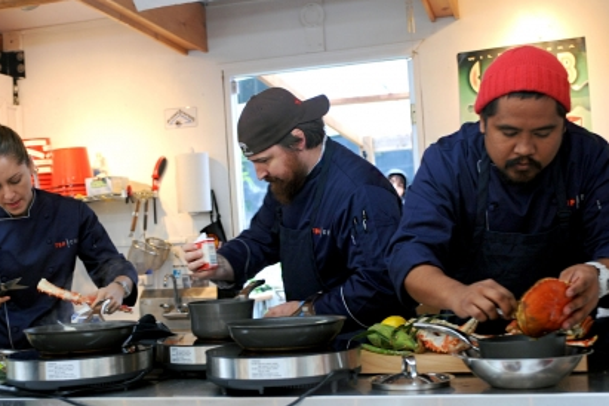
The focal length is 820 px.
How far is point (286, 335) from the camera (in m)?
1.794
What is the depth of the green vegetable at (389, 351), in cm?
202.7
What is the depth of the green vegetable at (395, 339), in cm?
204.9
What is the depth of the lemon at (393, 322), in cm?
218.8
